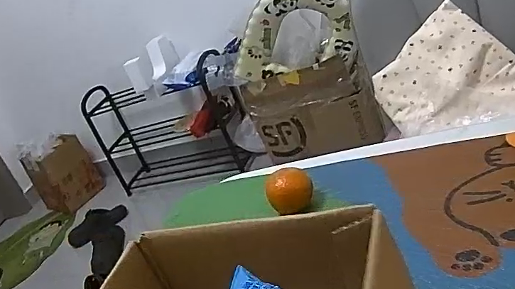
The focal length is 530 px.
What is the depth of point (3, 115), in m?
2.546
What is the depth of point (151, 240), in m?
0.317
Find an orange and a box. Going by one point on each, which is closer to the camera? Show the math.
Orange: at (288, 189), depth ≈ 46.4 cm
Box: at (63, 177), depth ≈ 241.0 cm
Compare the depths: 46.4 < 241.0
Closer to the camera: orange
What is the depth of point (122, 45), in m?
2.141
